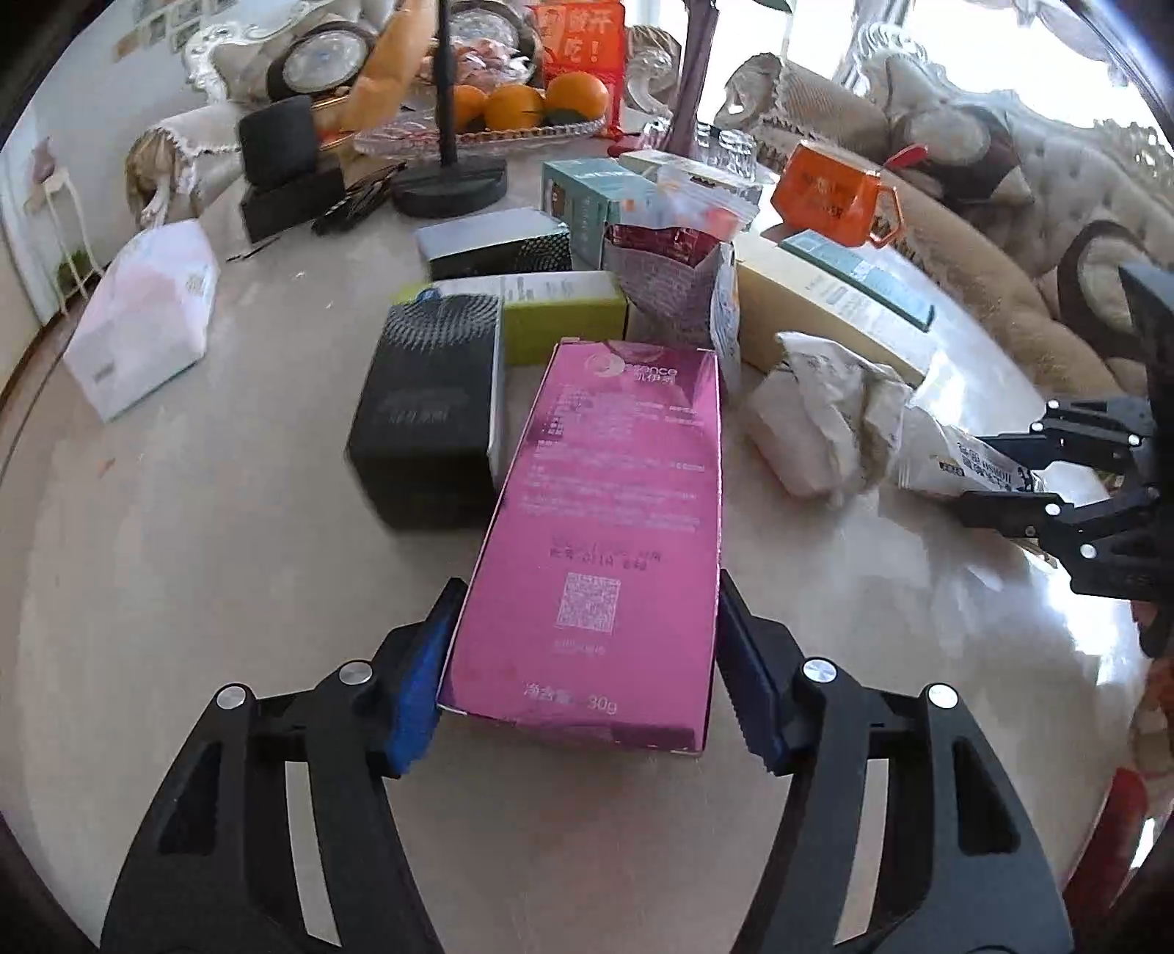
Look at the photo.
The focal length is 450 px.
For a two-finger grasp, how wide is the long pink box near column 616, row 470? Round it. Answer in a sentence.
The true width of the long pink box near column 616, row 470 is 6cm.
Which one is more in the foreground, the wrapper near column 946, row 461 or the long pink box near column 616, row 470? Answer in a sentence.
Measured from the camera, the closer of the wrapper near column 946, row 461 and the long pink box near column 616, row 470 is the long pink box.
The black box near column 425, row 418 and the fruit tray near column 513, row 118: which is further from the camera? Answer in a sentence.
Of the black box near column 425, row 418 and the fruit tray near column 513, row 118, the one sitting further away is the fruit tray.
